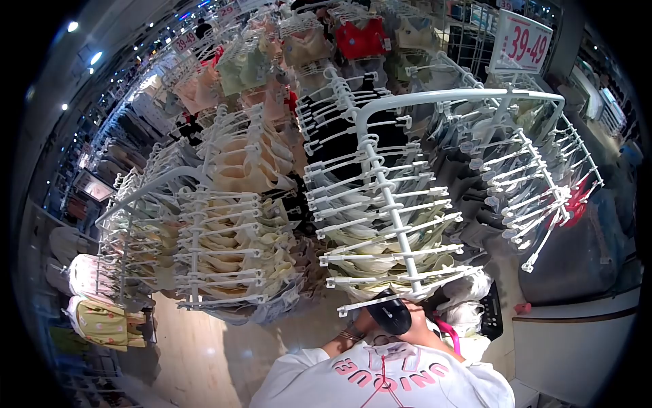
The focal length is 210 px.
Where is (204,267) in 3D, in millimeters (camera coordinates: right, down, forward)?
(-353, 158, 496)

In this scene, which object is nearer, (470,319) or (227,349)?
(470,319)

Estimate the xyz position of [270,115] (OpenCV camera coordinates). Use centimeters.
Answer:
(-39.6, -63.2, 124.7)

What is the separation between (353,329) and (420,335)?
0.18 metres

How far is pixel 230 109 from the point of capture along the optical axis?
1.38 metres

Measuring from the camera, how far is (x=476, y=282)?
818 millimetres

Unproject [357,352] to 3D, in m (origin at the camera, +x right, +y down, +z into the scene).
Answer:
(0.054, 0.280, 0.345)

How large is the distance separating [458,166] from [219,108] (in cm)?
74.9

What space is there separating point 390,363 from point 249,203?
0.45 m

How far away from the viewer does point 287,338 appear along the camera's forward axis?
137.1 centimetres

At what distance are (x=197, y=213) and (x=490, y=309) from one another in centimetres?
144.3

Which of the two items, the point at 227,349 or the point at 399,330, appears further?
the point at 227,349

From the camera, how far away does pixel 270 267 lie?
19.86 inches

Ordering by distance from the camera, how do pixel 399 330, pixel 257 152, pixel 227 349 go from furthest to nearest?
pixel 227 349, pixel 257 152, pixel 399 330

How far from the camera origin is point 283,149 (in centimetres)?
71.5

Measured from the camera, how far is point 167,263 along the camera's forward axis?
0.53m

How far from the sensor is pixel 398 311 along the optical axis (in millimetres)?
354

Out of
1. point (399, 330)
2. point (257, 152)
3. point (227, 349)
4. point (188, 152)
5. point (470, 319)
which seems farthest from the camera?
point (227, 349)

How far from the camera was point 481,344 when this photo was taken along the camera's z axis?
673mm

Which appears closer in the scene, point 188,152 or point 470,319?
point 188,152

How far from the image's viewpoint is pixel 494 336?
28.70 inches

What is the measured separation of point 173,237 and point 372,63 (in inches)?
61.23

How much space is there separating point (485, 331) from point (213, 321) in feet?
7.06
